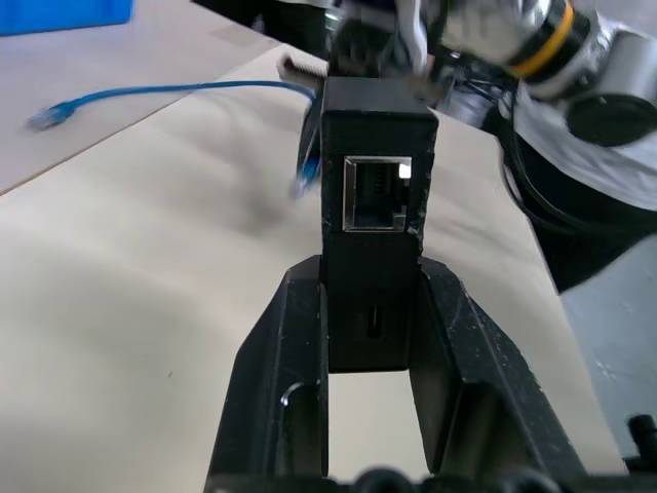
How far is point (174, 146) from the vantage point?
1.046 ft

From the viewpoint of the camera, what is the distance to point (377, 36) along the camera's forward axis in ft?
0.74

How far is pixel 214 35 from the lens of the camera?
565 mm

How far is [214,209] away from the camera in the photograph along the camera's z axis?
0.912 feet

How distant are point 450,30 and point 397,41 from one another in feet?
0.23

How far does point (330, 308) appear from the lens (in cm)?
8.4

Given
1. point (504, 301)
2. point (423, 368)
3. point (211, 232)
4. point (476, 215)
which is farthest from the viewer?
point (476, 215)

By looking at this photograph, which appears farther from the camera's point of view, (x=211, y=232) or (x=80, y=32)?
(x=80, y=32)

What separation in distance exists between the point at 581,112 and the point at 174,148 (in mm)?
313

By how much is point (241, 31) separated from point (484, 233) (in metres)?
0.49

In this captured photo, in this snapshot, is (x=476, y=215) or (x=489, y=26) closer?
(x=489, y=26)

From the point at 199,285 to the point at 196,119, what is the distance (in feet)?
0.66

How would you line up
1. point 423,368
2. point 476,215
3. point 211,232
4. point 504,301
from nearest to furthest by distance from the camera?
1. point 423,368
2. point 211,232
3. point 504,301
4. point 476,215

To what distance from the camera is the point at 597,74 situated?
0.28m

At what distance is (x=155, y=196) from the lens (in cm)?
26.6

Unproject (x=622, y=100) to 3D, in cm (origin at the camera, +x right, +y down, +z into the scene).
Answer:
(20.6, -10.5, 28.1)

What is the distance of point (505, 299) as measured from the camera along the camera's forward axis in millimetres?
320

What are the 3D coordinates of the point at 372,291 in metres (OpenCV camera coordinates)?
(0.009, 0.009, 0.084)

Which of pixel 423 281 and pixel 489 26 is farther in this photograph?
pixel 489 26

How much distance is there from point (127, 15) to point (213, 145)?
28.0cm

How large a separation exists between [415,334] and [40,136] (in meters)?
0.30

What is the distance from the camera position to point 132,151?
296mm

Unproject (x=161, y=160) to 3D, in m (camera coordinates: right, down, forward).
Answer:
(-0.125, -0.065, 0.300)
